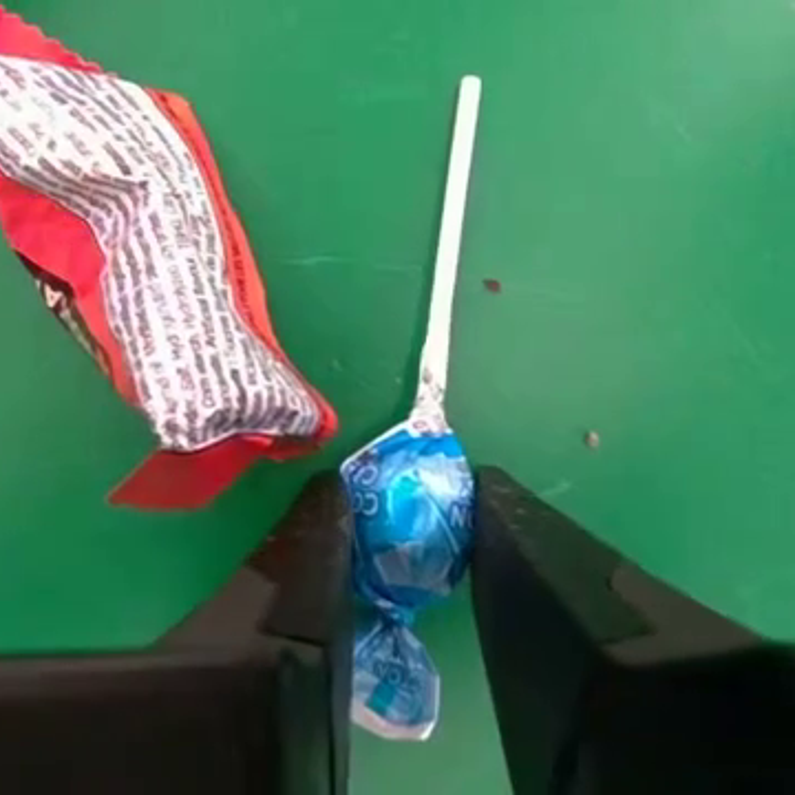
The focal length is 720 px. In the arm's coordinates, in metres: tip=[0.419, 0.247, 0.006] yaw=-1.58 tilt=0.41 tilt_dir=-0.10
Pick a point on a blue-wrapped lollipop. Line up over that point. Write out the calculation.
Blue-wrapped lollipop: pixel (405, 513)
Going straight down, the gripper lands at: (403, 517)
Error right in the image ≈ -0.002 m
Error up in the image ≈ 0.002 m
Image right, in the arm's axes = (cos(yaw), sin(yaw)) = (cos(-1.58), sin(-1.58)) = (-0.009, -1.000)
Image up, in the arm's axes = (-sin(yaw), cos(yaw)) = (1.000, -0.009)
Move = error right × image right + error up × image up = -0.002 × (-0.009, -1.000) + 0.002 × (1.000, -0.009) = (0.002, 0.002) m
New position = tip + move = (0.419, 0.247) + (0.002, 0.002) = (0.421, 0.249) m
Length of the move = √(0.002² + 0.002²) = 0.003 m
Lined up already (within 0.02 m)? 0.003 < 0.02, so yes
